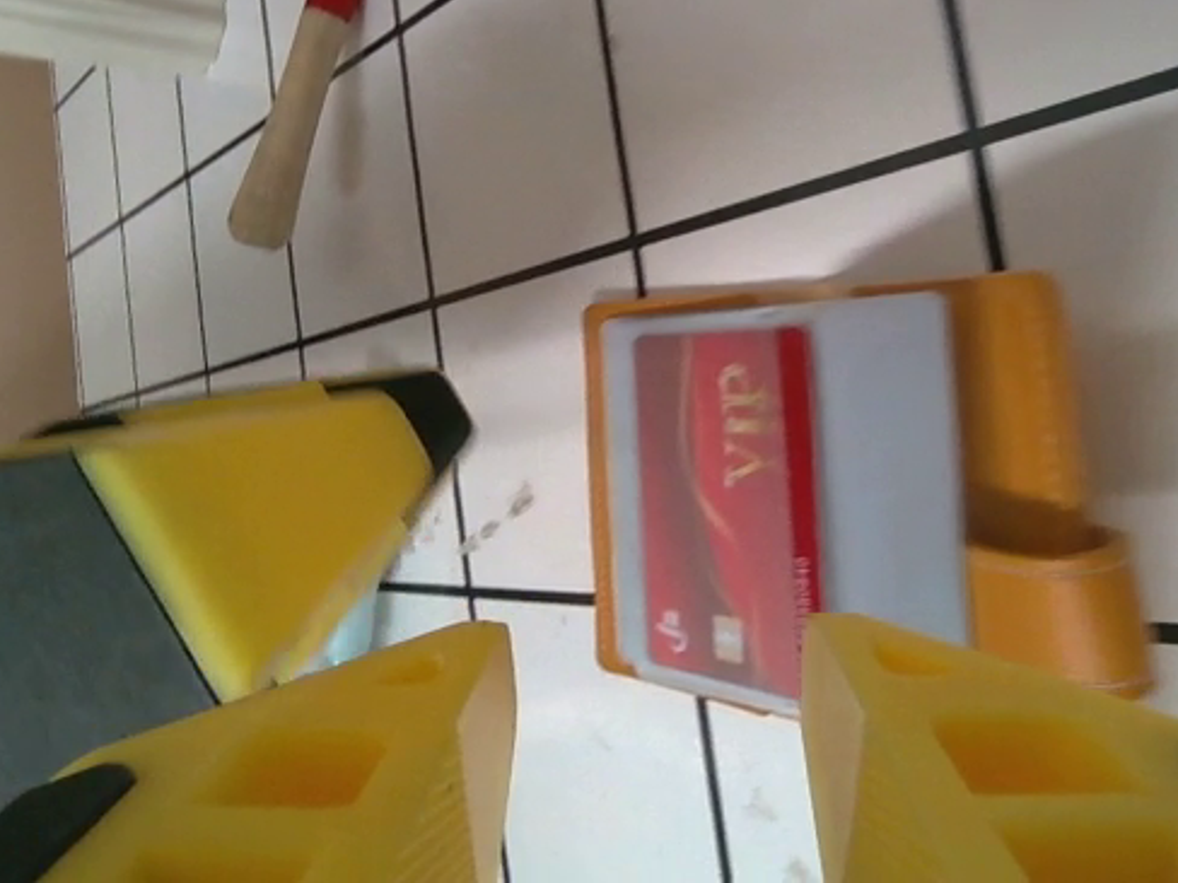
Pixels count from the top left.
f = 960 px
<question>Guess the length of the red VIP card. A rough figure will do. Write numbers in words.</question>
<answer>eighty-five millimetres</answer>
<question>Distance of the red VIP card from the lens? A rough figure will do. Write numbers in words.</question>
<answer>two hundred thirty millimetres</answer>
